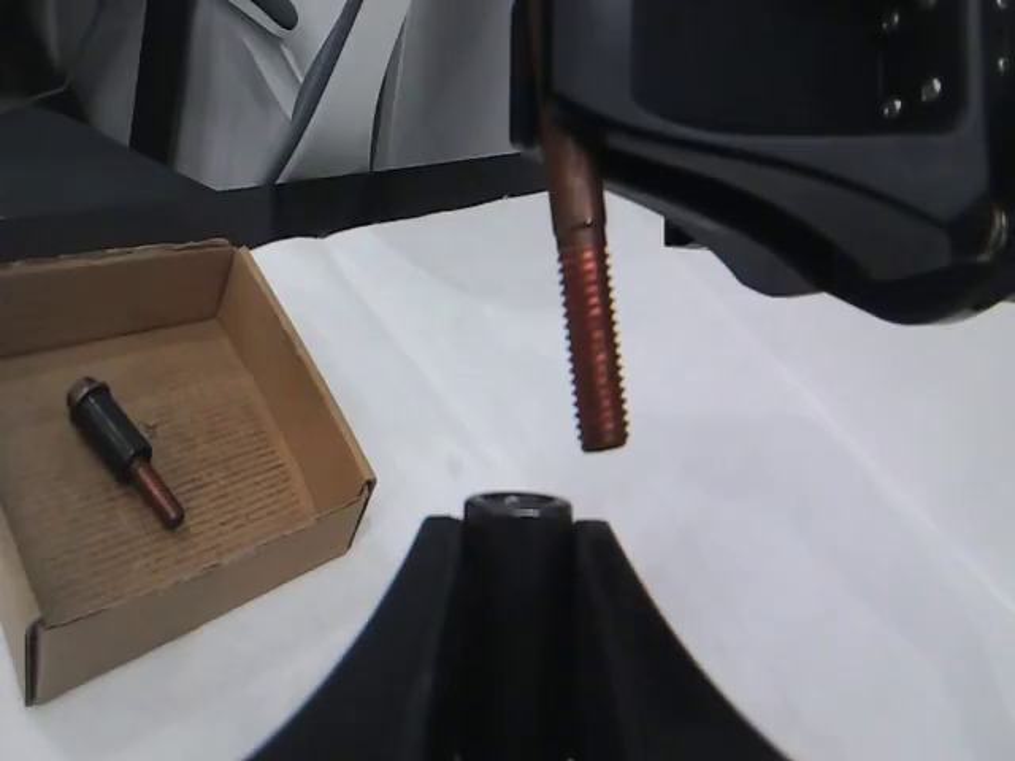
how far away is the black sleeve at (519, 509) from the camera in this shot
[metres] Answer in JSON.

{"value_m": 0.104}

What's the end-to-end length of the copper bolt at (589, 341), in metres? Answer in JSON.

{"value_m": 0.052}

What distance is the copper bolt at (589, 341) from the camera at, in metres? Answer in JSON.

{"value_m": 0.124}

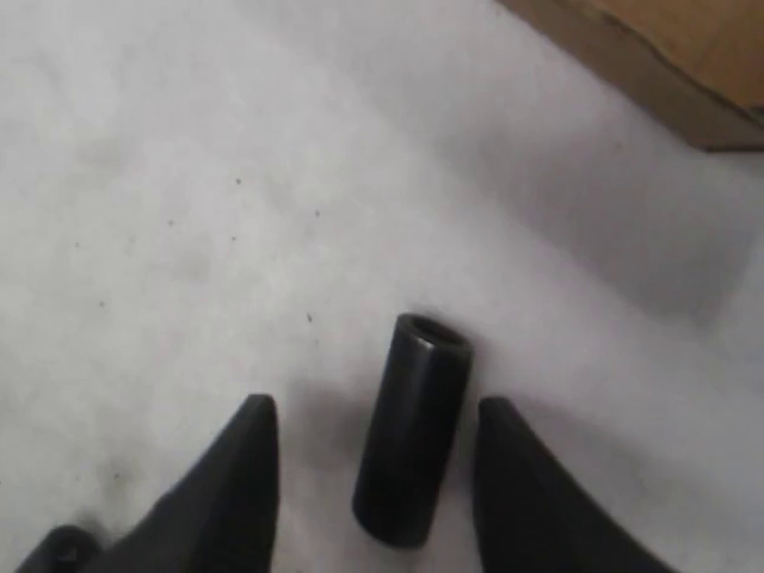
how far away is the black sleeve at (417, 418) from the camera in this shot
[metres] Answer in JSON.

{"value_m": 0.111}

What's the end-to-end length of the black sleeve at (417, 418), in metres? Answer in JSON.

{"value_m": 0.044}

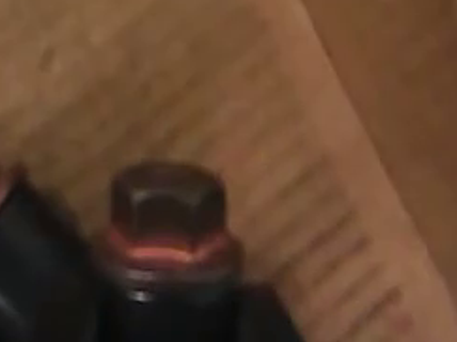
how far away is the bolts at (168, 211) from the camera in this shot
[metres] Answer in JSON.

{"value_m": 0.103}

